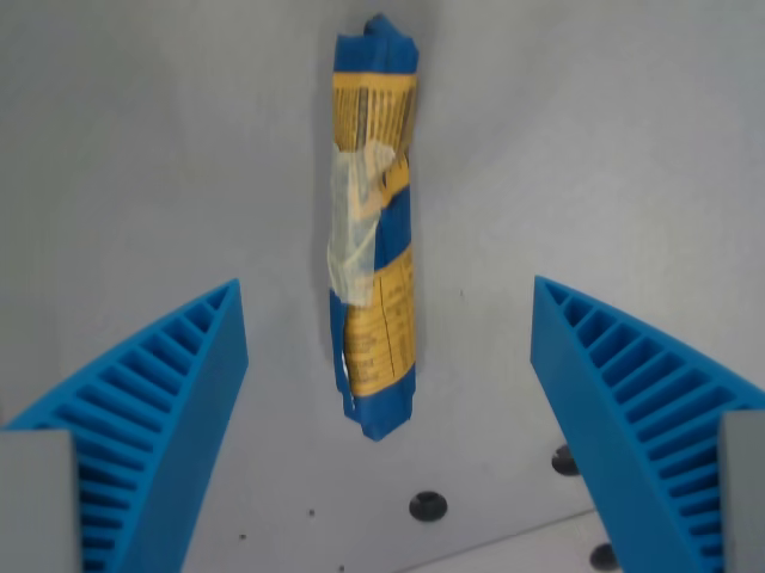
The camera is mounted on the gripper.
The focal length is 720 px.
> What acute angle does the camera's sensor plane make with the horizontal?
22°
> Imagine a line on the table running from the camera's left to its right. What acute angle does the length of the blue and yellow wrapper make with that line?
89°
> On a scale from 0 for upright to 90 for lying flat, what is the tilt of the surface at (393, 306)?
40°
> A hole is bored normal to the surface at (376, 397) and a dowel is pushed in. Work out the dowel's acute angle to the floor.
62°
